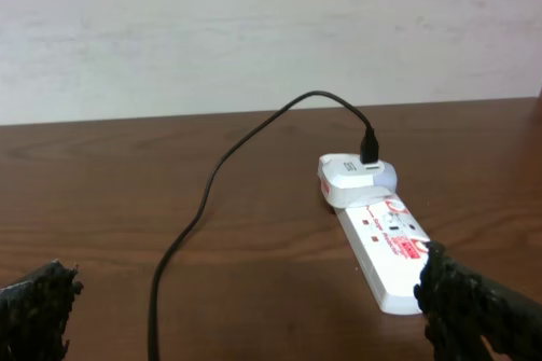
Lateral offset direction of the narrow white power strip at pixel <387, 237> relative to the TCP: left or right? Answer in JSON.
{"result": "right"}
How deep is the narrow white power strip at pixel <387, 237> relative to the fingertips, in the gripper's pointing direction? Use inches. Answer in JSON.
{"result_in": 7}
